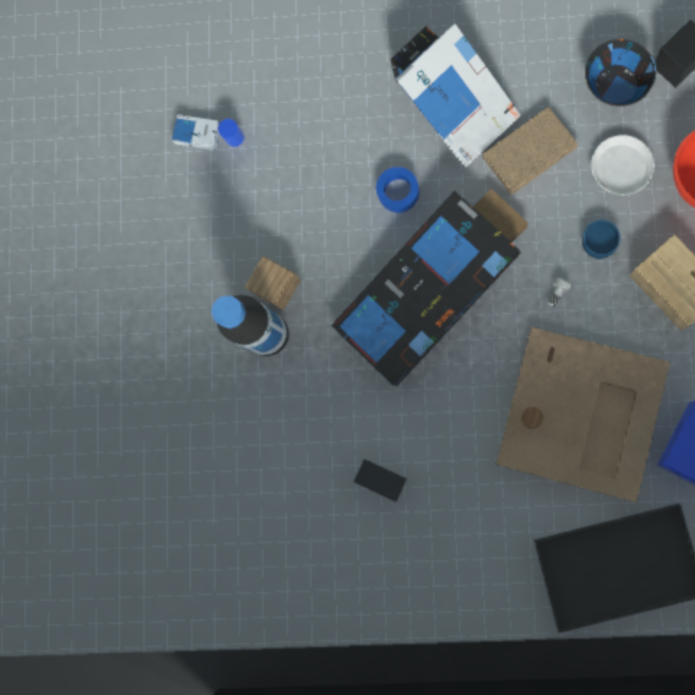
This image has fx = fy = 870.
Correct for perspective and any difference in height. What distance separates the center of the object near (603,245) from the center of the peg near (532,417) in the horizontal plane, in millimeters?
roughly 220 mm
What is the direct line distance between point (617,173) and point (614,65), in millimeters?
roughly 130 mm
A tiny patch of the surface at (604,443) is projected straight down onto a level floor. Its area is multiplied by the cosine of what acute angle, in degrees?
roughly 0°
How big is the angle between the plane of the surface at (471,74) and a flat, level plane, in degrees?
roughly 35°
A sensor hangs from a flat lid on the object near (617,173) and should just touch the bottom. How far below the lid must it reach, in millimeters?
roughly 9 mm
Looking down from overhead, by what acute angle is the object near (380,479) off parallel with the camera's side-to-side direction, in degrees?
roughly 25°
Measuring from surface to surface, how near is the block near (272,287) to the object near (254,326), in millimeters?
roughly 8 mm
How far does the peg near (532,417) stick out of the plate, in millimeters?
roughly 16 mm
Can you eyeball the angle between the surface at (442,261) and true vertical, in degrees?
roughly 82°
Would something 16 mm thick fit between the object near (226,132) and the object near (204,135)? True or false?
false
